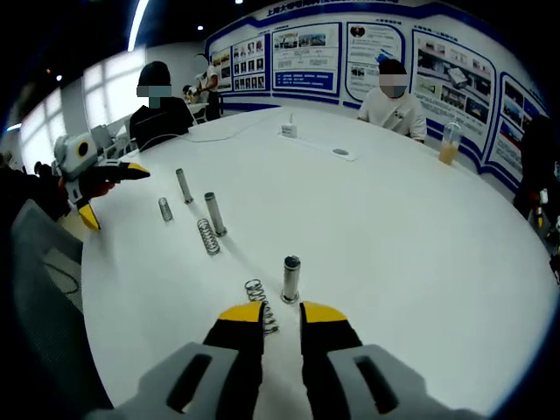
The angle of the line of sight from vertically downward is 51 degrees.
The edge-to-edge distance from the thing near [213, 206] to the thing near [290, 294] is 10.3 cm.
